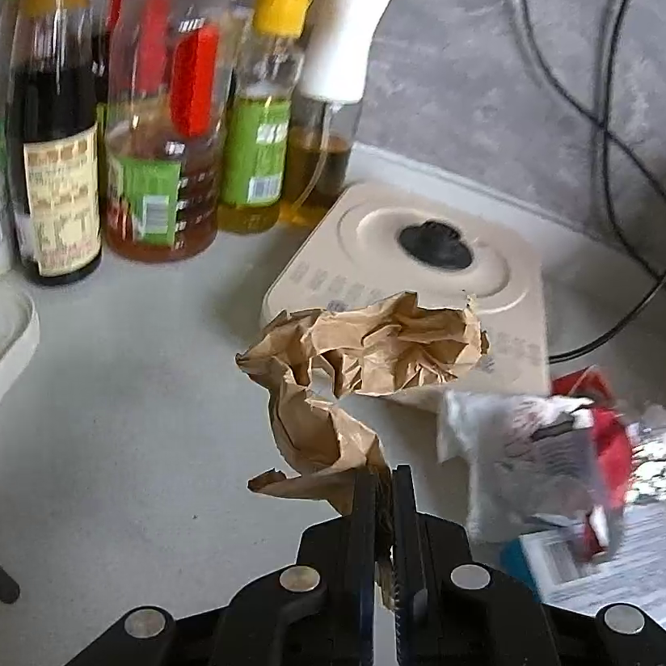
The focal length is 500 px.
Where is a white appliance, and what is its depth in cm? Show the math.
Pixel: (380, 242)
Opposite edges: (302, 246), (545, 328)
Size in the image = sqrt((545 - 302)**2 + (328 - 246)**2) = 256 px
Real size ~ 17.0 cm
Distance from the camera = focal length * real size / size in the image = 500 * 17.0 / 256 = 33.2 cm
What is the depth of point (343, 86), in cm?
32.1
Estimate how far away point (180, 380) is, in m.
0.251
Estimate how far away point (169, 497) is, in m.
0.202
